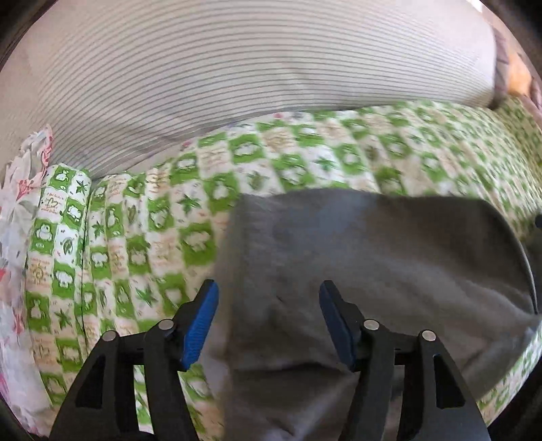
> what depth is point x=399, y=304 at
132 mm
> How far is point x=195, y=154 away from point x=399, y=304?
250 mm
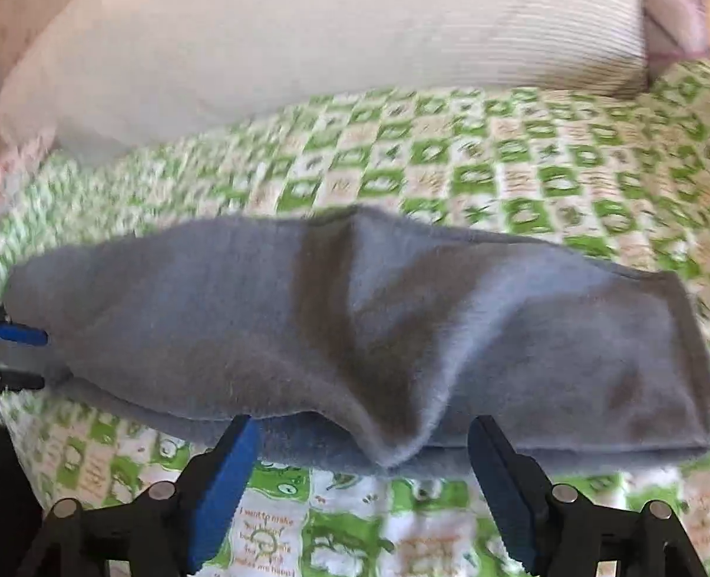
> what depth is point x=620, y=288 at
172 mm
> How far is point x=363, y=482 away from point x=362, y=437?
32 mm
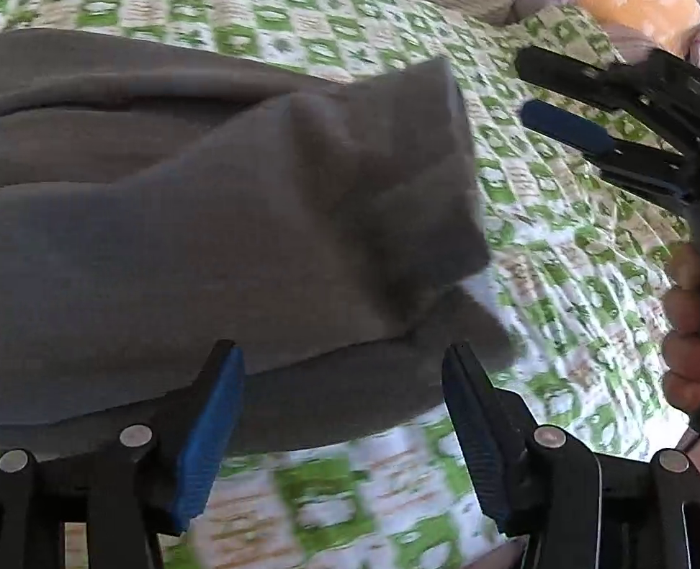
> what depth is point x=639, y=477 at
65 mm
> How far is point x=232, y=400 away from point x=313, y=29?
363 mm
